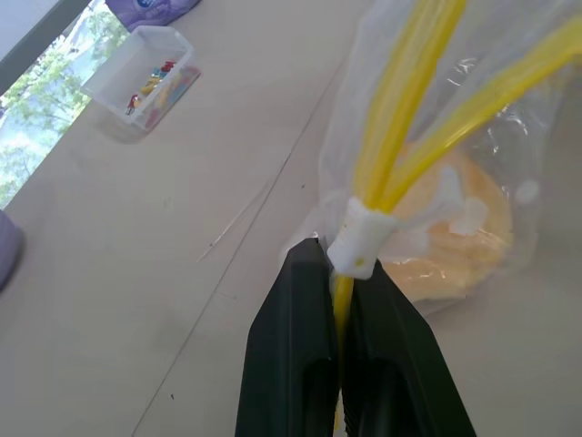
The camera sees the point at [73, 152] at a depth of 42.4 cm.
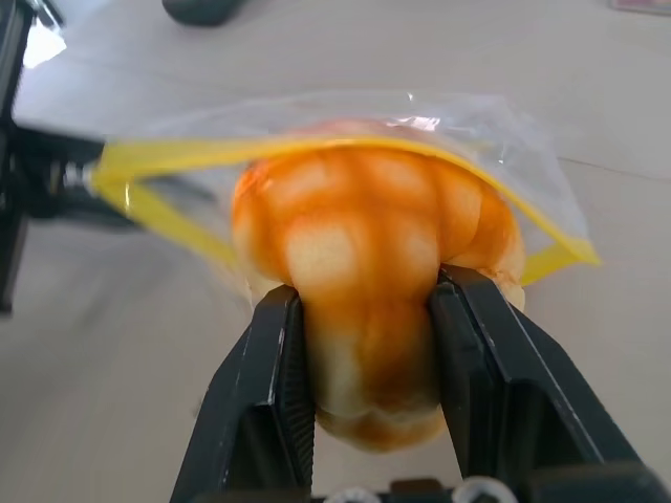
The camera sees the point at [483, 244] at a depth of 9.2 cm.
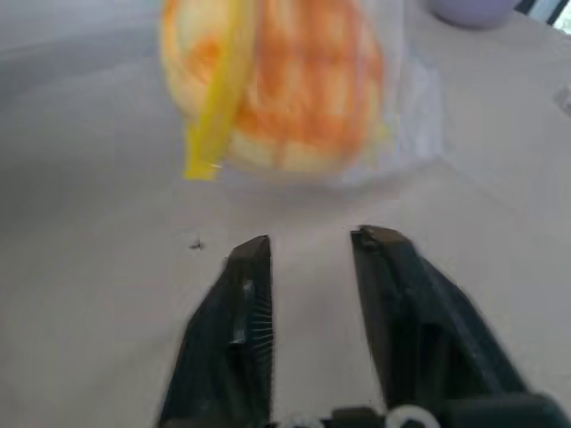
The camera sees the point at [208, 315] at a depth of 6.8 cm.
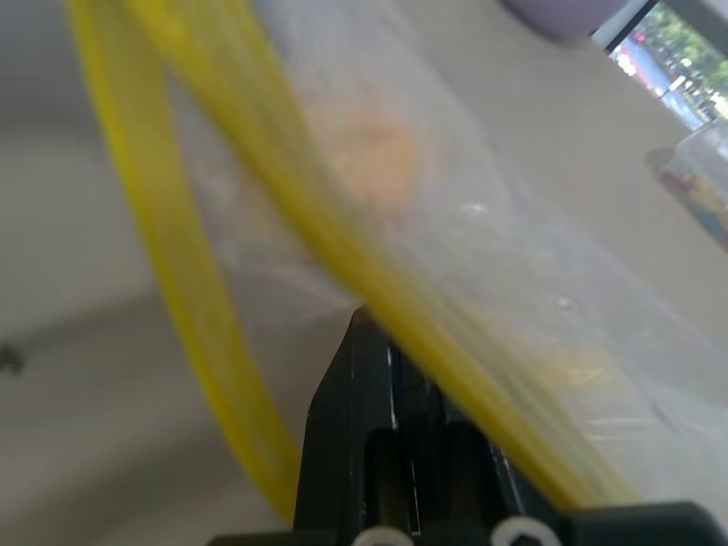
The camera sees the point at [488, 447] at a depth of 6.4 cm.
